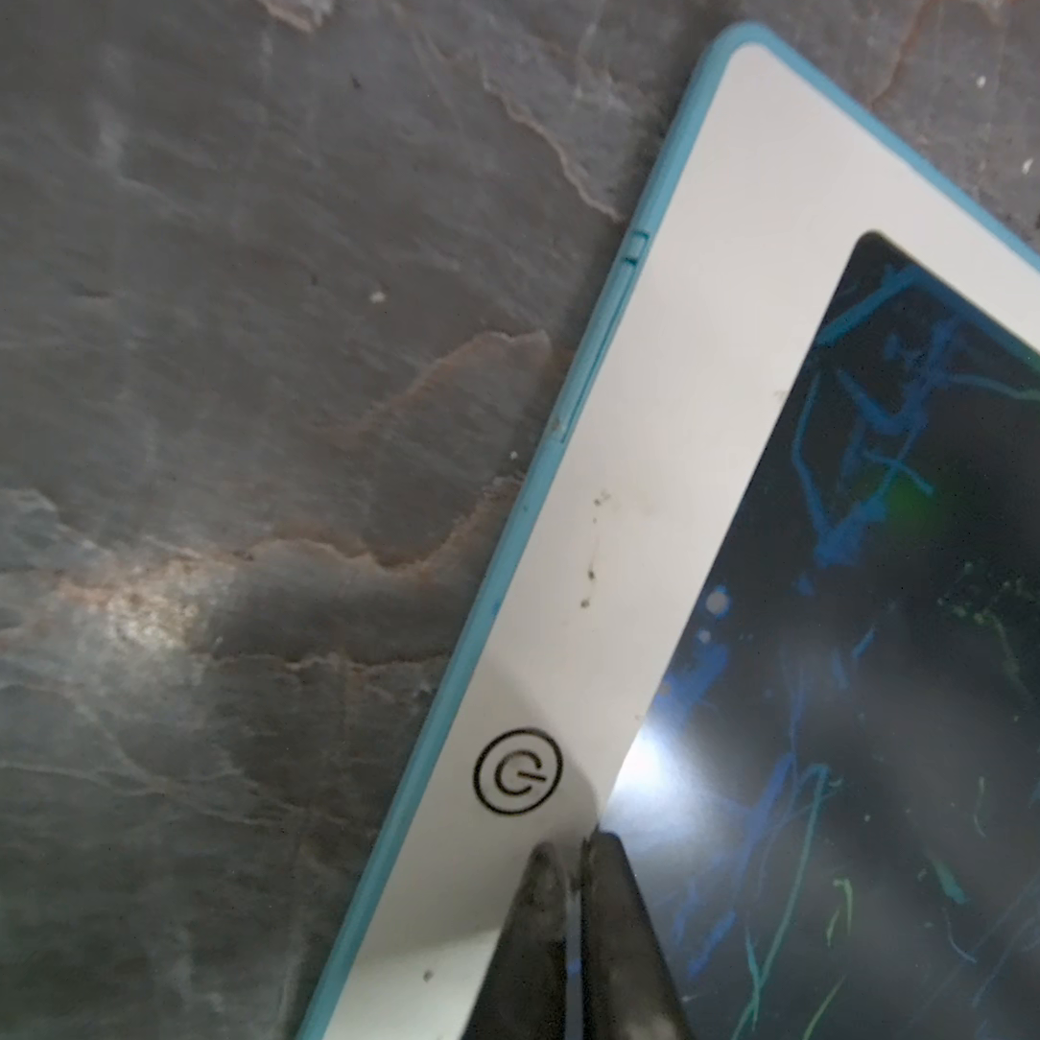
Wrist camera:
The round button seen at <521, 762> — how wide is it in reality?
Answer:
1.3 cm.
